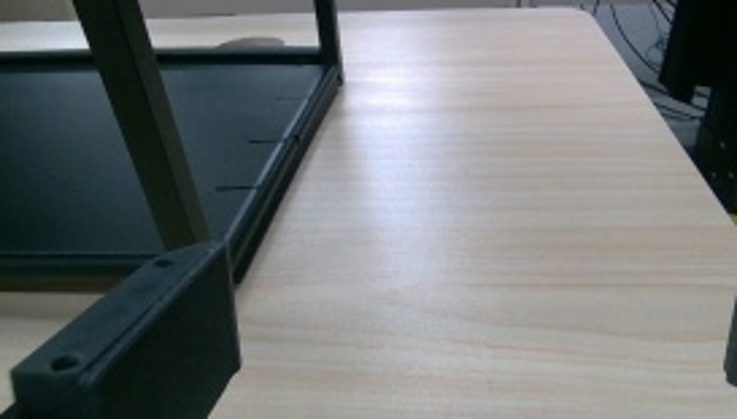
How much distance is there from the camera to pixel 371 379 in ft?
0.575

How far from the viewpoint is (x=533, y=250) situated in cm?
22.1

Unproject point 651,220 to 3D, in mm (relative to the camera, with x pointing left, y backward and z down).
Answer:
(-116, -230, 4)

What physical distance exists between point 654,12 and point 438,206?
1.388 meters

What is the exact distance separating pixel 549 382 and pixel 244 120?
0.209 m

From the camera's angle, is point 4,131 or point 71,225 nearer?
point 71,225

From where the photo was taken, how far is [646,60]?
138.7cm

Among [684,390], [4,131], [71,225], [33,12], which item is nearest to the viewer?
[684,390]

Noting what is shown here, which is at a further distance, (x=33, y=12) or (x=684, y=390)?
(x=33, y=12)

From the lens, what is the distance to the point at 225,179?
0.261 m

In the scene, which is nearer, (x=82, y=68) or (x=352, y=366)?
(x=352, y=366)

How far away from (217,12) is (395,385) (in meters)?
1.656

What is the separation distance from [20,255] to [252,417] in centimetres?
12.0

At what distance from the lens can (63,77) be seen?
1.265ft

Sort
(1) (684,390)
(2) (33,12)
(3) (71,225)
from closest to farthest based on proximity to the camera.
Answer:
(1) (684,390) < (3) (71,225) < (2) (33,12)

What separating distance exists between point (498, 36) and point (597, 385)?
0.326 metres

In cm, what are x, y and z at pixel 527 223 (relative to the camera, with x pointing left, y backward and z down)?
(-6.6, -23.7, 0.6)

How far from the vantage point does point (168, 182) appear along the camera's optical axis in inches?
6.79

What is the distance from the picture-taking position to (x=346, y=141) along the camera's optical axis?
30.9 cm

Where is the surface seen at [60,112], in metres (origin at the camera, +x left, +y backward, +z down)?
(0.167, -0.340, -0.053)

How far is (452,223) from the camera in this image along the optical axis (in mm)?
241

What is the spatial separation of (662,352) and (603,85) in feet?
0.716

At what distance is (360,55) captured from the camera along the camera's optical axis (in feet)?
1.367
